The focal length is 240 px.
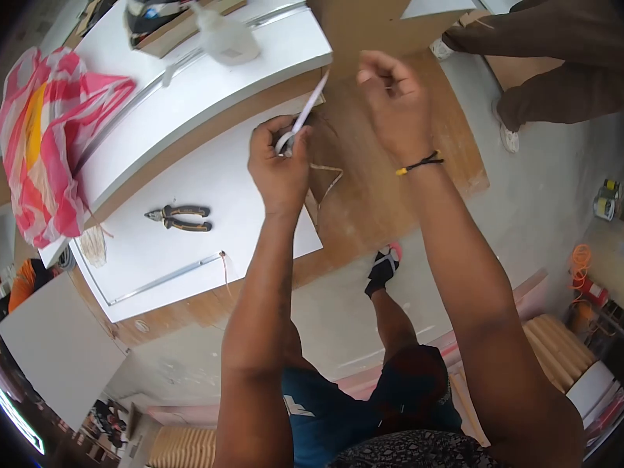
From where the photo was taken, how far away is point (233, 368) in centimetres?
25.7

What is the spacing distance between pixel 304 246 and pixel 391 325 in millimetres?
445

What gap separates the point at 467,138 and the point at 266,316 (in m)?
0.894

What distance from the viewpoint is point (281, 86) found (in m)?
0.381

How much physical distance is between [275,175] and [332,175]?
562 millimetres

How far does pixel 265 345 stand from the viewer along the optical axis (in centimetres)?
27.9

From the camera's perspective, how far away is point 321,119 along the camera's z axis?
77.0 cm

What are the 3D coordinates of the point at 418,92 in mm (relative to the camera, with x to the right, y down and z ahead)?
(108, -146, 198)

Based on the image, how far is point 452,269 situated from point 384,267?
73.4 centimetres

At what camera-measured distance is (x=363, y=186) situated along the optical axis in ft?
2.645

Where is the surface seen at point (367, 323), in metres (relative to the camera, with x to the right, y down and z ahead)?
(0.271, 0.449, 1.117)

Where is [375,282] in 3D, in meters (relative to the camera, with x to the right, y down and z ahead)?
(0.261, 0.203, 0.956)

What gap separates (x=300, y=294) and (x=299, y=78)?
79.5 cm

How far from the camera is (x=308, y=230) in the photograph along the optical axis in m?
0.506

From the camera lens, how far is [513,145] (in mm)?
756

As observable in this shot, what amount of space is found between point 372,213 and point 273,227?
0.597 meters

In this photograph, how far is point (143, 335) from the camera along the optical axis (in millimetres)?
1182

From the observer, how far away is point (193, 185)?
0.490 meters
